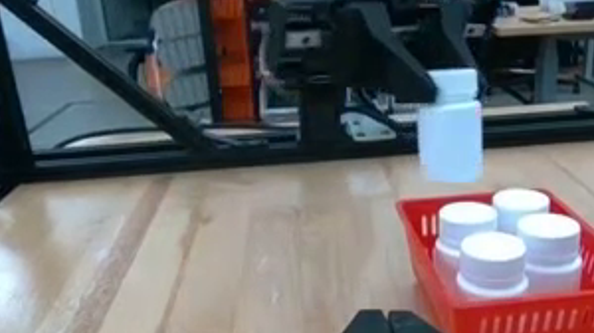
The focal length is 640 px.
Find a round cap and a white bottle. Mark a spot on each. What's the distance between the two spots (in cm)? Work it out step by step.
Round cap: at (547, 230), depth ≈ 36.5 cm
White bottle: at (450, 119), depth ≈ 39.9 cm
Gap in the image plane ≈ 8.4 cm
Depth gap = 39.9 - 36.5 = 3.4 cm
Distance = sqrt(gap in the image plane^2 + depth gap^2) = sqrt(8.4^2 + 3.4^2) = 9.1 cm
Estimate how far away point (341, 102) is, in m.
0.734
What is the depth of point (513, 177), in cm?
65.5
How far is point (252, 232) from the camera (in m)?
0.577
